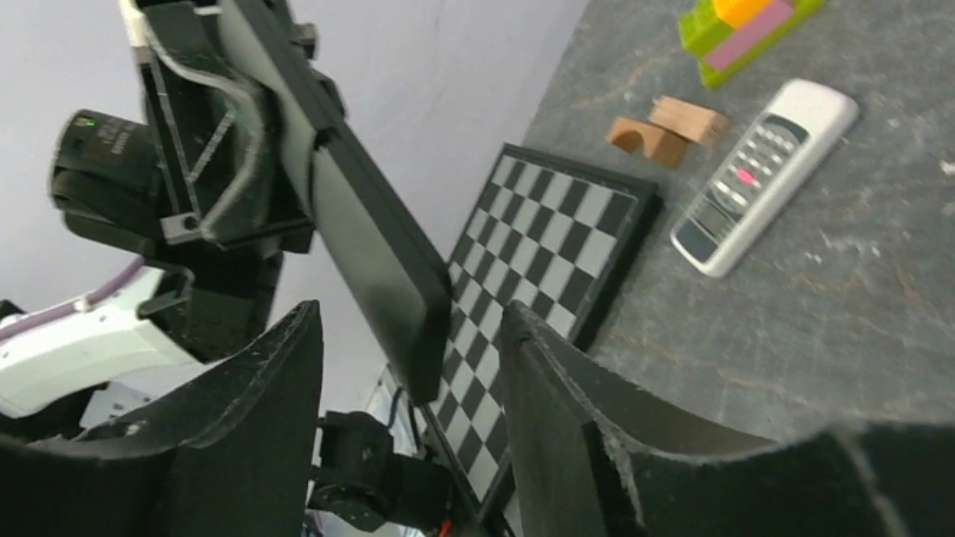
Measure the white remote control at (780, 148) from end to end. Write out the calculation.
Actual span ≈ 13.2 cm
Edge pixels: (689, 260), (830, 89)
Apparent span = sqrt((830 - 689)^2 + (260 - 89)^2) = 222 px
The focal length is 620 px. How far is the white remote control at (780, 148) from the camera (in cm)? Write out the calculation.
Depth = focal length * actual span / apparent span = 620 * 13.2 / 222 = 36.9 cm
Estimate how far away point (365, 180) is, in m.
0.144
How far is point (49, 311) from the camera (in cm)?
43.2
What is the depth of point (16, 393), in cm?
44.0
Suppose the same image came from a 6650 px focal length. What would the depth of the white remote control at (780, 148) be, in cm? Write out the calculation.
Depth = focal length * actual span / apparent span = 6650 * 13.2 / 222 = 395.4 cm
